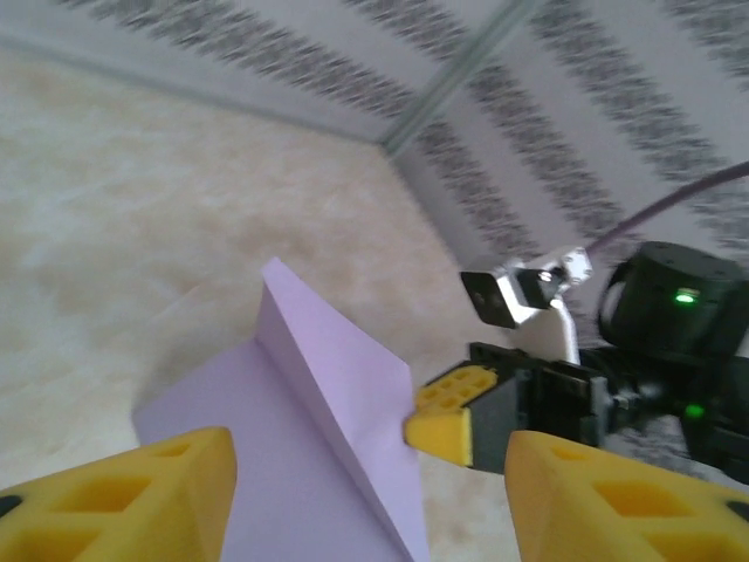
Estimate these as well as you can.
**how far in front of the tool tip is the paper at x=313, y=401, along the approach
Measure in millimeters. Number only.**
138

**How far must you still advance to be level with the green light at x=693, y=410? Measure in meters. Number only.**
0.157

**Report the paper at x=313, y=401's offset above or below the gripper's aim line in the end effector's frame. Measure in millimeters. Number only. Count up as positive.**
-103

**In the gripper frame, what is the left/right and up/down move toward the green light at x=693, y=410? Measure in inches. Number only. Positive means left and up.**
(-8.1, -5.0)

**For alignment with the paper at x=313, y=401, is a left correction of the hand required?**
yes

